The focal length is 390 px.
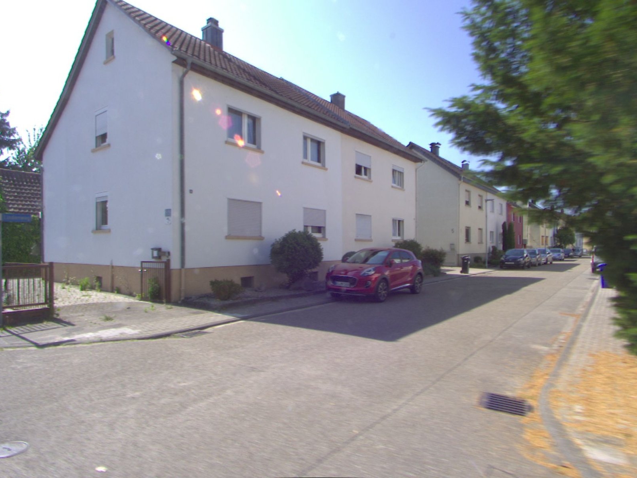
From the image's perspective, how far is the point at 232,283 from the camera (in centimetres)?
1056

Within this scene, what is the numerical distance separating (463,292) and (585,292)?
4779 mm

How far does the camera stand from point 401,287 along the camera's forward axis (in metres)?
12.3

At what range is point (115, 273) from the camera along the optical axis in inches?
491

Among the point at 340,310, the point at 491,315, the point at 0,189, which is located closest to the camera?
the point at 491,315

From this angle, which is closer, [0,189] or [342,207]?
[342,207]

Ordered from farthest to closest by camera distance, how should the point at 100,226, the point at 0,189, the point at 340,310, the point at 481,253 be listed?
the point at 481,253
the point at 0,189
the point at 100,226
the point at 340,310

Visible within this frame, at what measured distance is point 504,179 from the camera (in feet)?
13.4

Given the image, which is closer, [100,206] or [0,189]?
[100,206]

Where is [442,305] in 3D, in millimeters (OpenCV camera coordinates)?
(3446, 1787, 10871)

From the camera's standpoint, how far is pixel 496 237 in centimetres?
3884

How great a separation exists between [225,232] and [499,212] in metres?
35.1

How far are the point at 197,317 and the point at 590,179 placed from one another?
7.72m

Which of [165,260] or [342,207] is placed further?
[342,207]

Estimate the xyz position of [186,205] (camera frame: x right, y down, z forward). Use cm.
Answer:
(-369, -90, 1092)

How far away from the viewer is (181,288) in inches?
421

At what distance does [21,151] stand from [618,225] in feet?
170

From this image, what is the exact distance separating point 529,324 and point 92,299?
11221mm

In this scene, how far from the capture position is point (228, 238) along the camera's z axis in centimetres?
1202

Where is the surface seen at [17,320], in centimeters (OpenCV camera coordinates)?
(-608, 157, 783)

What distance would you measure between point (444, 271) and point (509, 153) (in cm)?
2226

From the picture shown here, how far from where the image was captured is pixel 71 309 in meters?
9.51

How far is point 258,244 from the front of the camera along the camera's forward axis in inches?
516
